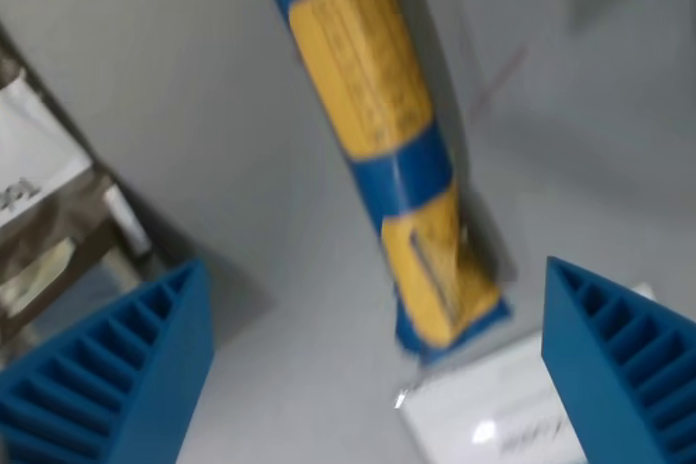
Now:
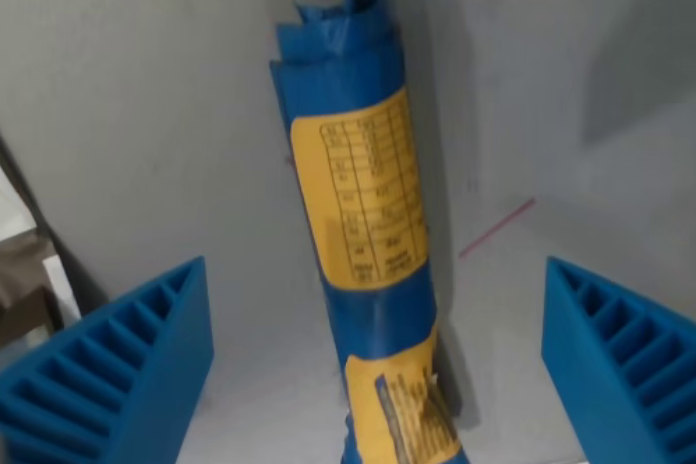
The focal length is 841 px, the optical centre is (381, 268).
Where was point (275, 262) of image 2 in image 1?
[303, 157]
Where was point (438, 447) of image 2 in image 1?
[479, 294]
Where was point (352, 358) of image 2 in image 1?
[385, 222]
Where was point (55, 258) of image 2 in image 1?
[114, 188]
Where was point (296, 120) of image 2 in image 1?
[290, 6]
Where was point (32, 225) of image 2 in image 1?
[88, 163]
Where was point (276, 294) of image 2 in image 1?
[310, 187]
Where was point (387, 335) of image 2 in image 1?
[409, 192]
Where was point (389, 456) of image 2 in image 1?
[435, 309]
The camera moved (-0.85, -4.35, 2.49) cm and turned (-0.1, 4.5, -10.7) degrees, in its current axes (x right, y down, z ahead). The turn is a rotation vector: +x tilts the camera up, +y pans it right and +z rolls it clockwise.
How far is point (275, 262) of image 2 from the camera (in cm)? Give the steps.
Same point in image 1: (303, 157)
Lens distortion: small
With the camera's turn undone = (303, 157) rotated by (0.1, -4.5, 10.7) degrees = (259, 136)
Parallax in y = 136 - 262 = -126 px
Pixels from centre = 136 - 268 = -132 px
Depth = (focal length * move down - pixels from centre * move ahead) / parallax = (841 * (-4.35) - (-132) * 2.49) / (-126) = (-3658.35 - (-328.68)) / (-126) = -3329.67 / (-126) = 26.4 cm
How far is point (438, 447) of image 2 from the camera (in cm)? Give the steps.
Same point in image 1: (479, 294)
Lens distortion: small
With the camera's turn undone = (479, 294) rotated by (0.1, -4.5, 10.7) degrees = (407, 304)
Parallax in y = 304 - 447 = -143 px
Pixels from centre = 304 - 268 = 36 px
Depth = (focal length * move down - pixels from centre * move ahead) / parallax = (841 * (-4.35) - 36 * 2.49) / (-143) = (-3658.35 - 89.64) / (-143) = -3747.99 / (-143) = 26.2 cm
